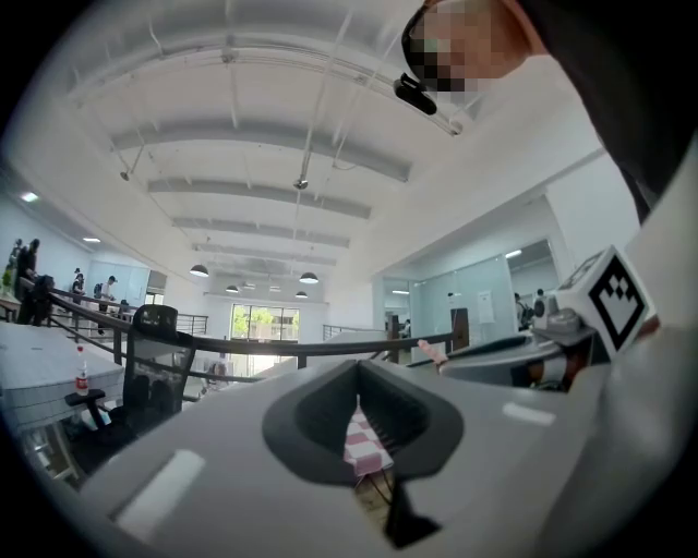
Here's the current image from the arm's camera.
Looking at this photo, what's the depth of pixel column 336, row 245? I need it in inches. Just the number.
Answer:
198.3
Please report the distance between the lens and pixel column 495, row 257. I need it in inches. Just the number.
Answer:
110.7
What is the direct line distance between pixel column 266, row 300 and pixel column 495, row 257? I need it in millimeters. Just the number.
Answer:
6973
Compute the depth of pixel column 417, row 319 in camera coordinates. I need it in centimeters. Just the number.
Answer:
455.8
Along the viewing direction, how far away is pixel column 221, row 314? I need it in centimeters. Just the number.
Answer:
520.1
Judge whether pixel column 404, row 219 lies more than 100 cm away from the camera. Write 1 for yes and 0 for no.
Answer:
1
